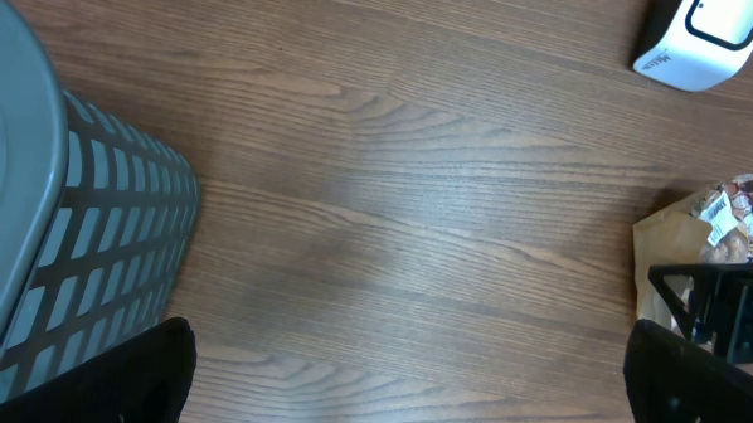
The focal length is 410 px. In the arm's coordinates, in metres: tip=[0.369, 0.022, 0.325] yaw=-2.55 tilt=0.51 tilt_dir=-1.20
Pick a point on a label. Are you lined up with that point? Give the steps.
Label: pixel (718, 214)
Going straight down, the gripper lands at: (365, 242)
Offset right in the image: about 0.330 m
Offset up in the image: about 0.031 m
Image right, in the arm's axes = (cos(yaw), sin(yaw)) = (cos(-2.55), sin(-2.55)) = (-0.830, -0.558)
Image up, in the arm's axes = (-sin(yaw), cos(yaw)) = (0.558, -0.830)
Move = offset right * image right + offset up * image up = 0.330 * (-0.830, -0.558) + 0.031 * (0.558, -0.830) = (-0.257, -0.210) m
Goal = tip + move = (0.369, 0.022) + (-0.257, -0.210) = (0.112, -0.188) m
Distance to move = sqrt((-0.257)^2 + (-0.210)^2) = 0.332 m
Lined up (within 0.02 m)? 0.332 >= 0.02, so no
